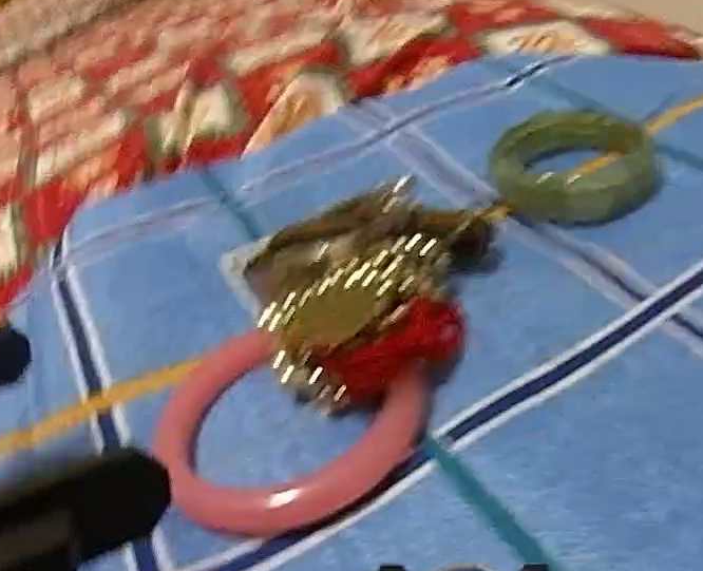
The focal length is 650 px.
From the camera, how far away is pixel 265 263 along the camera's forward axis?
20.6cm

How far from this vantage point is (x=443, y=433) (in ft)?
0.507

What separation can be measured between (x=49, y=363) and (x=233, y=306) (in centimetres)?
6.9

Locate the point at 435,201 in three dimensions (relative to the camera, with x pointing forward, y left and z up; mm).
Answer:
(245, -31, 32)

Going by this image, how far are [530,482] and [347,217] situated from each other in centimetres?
10.7

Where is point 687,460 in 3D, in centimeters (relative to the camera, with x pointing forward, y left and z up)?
(12.9, -7.6, -3.8)

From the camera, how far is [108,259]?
243mm

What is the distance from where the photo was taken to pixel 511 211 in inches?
9.00

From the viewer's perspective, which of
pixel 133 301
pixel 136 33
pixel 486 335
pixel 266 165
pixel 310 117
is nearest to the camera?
pixel 486 335

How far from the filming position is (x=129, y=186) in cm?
35.2

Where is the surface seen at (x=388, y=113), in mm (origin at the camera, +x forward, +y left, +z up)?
(303, -16, 83)

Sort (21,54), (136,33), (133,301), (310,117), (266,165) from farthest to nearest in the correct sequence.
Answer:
(21,54), (136,33), (310,117), (266,165), (133,301)

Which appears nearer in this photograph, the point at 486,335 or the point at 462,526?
the point at 462,526

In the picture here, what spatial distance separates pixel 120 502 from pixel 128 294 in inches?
5.60

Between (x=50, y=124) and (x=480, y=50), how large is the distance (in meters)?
0.459

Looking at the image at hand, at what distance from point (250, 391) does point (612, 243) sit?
123mm

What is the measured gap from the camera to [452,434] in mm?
153

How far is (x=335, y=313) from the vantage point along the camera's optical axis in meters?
0.168

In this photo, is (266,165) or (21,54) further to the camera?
(21,54)

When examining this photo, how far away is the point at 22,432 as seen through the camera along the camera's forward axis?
0.188 meters

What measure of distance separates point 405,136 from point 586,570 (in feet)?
0.686

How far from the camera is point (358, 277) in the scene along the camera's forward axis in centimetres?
17.9

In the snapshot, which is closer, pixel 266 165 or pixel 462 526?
pixel 462 526
